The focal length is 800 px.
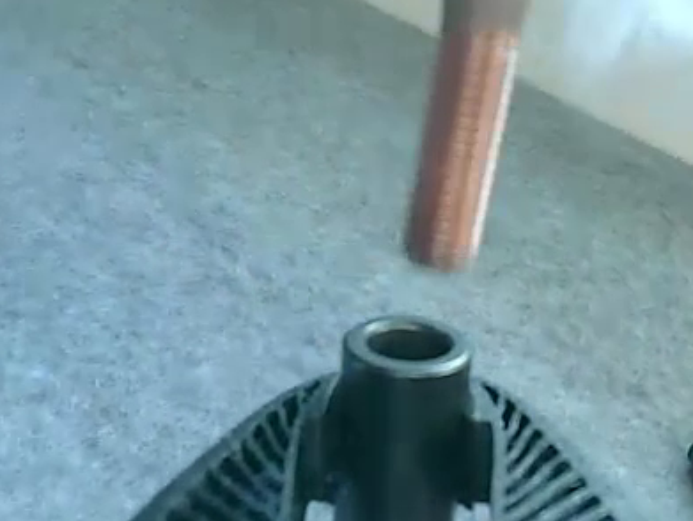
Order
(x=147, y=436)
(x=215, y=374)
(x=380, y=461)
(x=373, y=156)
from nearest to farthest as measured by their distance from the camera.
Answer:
(x=380, y=461) → (x=147, y=436) → (x=215, y=374) → (x=373, y=156)

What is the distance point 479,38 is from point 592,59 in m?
0.490

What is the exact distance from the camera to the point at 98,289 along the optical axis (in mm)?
350

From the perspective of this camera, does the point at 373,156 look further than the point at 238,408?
Yes

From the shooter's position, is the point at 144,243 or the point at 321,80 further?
the point at 321,80

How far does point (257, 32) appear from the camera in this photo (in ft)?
1.983

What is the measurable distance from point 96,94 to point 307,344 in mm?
251

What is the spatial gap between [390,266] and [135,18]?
33.4 cm

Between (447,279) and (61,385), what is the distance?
0.168 meters

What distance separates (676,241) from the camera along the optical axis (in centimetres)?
41.8

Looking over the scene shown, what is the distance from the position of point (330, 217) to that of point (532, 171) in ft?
0.448

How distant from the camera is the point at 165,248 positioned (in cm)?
37.7

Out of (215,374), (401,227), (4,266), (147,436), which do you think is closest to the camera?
(147,436)

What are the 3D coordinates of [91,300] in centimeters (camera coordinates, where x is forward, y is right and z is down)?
(34.4, -10.4, 1.6)

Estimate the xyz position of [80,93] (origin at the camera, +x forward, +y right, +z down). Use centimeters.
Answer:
(49.7, -15.7, -10.0)

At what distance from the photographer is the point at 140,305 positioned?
0.343 m

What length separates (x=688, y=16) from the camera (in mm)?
471

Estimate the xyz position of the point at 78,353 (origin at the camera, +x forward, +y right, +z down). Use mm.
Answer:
(319, -101, 35)

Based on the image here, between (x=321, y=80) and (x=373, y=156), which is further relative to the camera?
(x=321, y=80)

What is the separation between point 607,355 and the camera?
1.110 ft

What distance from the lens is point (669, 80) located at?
1.618 ft

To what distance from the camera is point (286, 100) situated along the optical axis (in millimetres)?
516

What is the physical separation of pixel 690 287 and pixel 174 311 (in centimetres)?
24.6
